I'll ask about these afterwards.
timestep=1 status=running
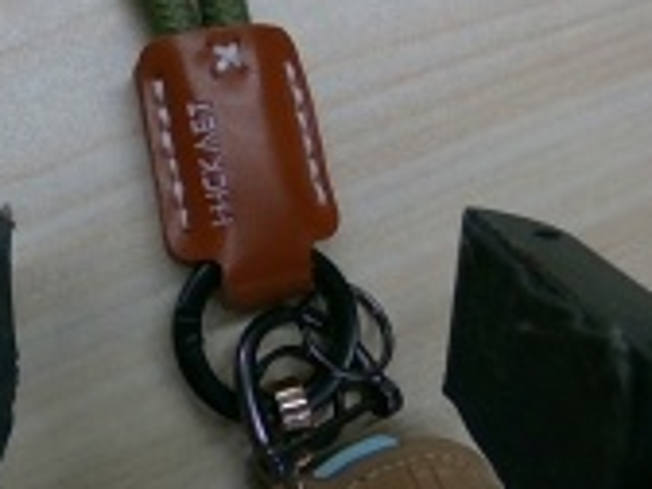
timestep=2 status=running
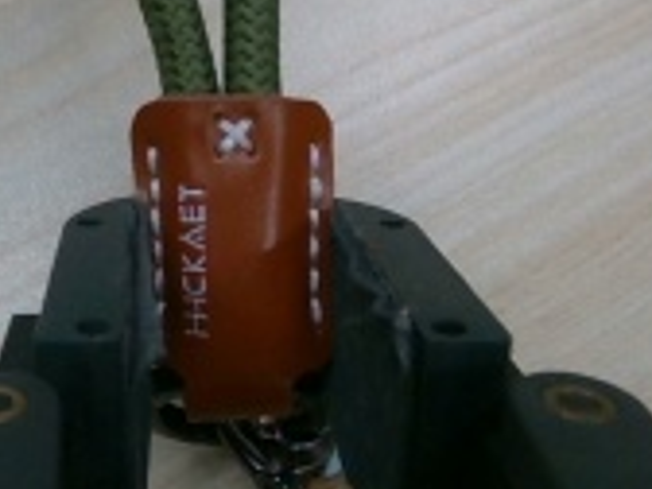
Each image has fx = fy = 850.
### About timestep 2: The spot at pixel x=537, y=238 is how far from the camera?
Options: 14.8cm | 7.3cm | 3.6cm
14.8cm

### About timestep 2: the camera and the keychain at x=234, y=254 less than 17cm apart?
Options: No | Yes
Yes

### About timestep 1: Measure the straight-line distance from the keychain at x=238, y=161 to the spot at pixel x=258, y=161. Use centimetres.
0.3cm.

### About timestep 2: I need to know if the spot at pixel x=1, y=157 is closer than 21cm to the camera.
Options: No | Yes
Yes

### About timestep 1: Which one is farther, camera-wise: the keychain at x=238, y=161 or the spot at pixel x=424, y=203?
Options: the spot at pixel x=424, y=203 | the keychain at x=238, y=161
the spot at pixel x=424, y=203

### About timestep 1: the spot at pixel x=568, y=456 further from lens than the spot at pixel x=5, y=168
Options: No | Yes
No

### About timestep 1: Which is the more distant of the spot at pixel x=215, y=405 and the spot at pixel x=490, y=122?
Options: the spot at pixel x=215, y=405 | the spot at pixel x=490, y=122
the spot at pixel x=490, y=122

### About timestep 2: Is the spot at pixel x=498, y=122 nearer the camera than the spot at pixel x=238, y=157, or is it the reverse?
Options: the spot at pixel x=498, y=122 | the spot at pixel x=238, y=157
the spot at pixel x=238, y=157

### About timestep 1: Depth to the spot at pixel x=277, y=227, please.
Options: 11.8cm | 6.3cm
11.8cm

